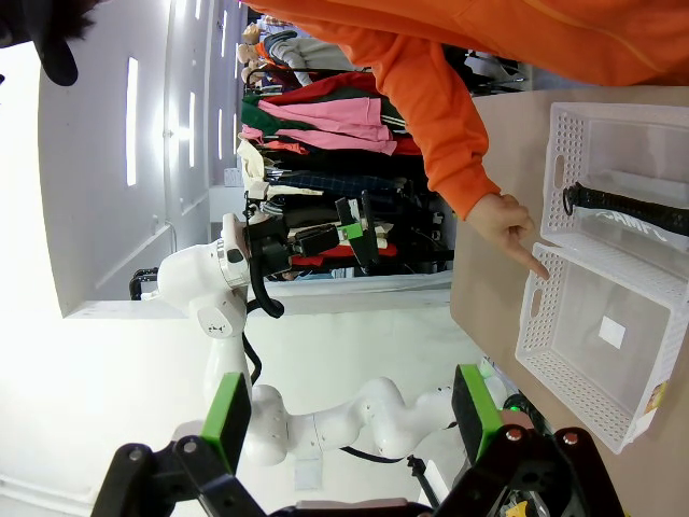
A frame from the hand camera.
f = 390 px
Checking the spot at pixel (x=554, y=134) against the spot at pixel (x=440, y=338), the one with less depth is the spot at pixel (x=554, y=134).
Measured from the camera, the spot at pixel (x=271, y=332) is 2.1 m away.
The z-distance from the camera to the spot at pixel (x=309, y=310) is 2.1 m.
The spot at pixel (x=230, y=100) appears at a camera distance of 6.4 m.
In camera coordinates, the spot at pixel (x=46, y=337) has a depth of 1.8 m.
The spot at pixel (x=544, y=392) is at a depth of 0.7 m.
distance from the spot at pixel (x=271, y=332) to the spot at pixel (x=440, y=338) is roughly 1.0 m
